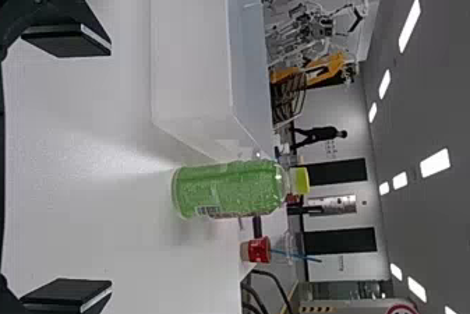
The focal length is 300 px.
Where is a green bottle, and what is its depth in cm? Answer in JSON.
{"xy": [226, 187], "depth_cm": 36.4}
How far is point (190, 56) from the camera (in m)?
0.37
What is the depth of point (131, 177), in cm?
31.2
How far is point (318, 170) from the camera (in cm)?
690.0
